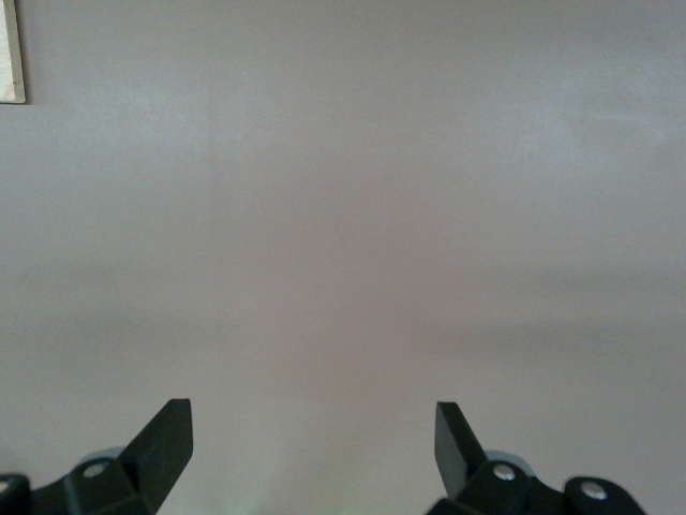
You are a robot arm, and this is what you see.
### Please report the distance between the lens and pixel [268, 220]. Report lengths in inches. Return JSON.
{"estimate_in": 21.6}

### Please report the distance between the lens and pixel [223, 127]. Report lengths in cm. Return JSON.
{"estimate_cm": 52.6}

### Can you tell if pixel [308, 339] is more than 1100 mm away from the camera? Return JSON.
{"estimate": false}

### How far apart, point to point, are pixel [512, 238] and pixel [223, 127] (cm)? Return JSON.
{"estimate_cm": 40.1}

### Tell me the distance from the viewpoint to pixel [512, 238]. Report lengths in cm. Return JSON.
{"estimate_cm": 54.3}

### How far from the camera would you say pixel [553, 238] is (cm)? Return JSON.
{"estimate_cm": 54.2}

